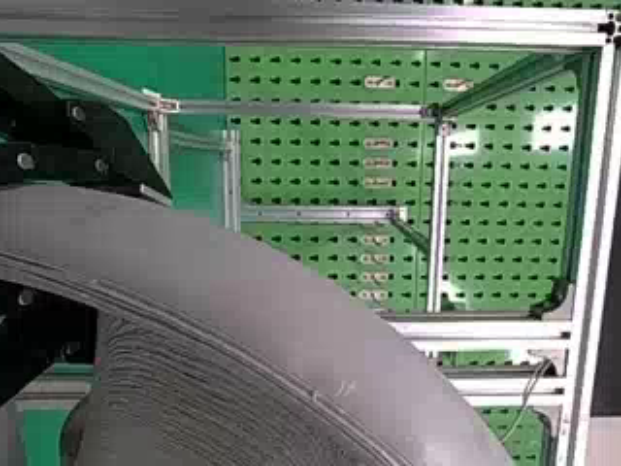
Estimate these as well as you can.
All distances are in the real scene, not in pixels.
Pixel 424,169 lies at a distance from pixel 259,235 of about 46.4 centimeters.
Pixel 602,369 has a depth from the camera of 120.0 centimeters.
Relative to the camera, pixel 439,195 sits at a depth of 63.4 centimeters.
